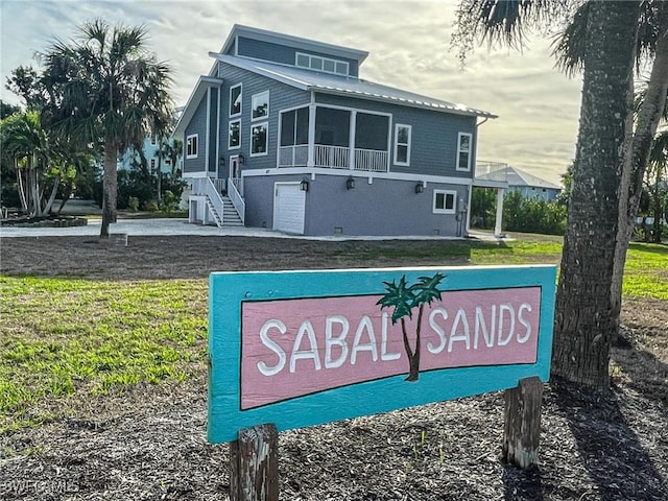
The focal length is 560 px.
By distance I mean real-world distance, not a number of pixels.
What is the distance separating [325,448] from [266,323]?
1.23m

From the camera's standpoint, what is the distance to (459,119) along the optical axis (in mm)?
22391

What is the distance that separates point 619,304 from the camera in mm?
5816

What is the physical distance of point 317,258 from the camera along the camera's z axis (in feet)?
40.7

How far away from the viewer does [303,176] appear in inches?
757

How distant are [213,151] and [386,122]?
8.30 m

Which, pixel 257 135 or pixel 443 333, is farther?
pixel 257 135

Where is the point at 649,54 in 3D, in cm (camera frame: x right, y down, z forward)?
(396, -245, 704)

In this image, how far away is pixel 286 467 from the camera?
8.94ft

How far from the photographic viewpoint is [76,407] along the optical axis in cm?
340

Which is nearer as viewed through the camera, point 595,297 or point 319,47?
point 595,297

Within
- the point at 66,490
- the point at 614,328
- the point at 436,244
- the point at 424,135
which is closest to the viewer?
the point at 66,490

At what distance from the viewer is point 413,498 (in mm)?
2508

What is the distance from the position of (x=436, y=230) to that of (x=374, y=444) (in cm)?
1945

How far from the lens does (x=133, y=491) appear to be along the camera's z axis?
7.99 ft

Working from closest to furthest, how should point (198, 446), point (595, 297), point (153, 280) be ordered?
point (198, 446) → point (595, 297) → point (153, 280)

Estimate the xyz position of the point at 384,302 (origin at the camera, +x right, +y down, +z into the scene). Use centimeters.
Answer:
(21, 22, 236)

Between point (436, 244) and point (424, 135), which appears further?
point (424, 135)

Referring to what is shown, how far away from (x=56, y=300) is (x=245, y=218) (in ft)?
52.6

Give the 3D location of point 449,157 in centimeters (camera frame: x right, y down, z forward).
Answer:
(457, -370, 2227)

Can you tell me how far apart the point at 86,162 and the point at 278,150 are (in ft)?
43.1

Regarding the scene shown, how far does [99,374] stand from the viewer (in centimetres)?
404

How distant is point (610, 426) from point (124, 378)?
126 inches
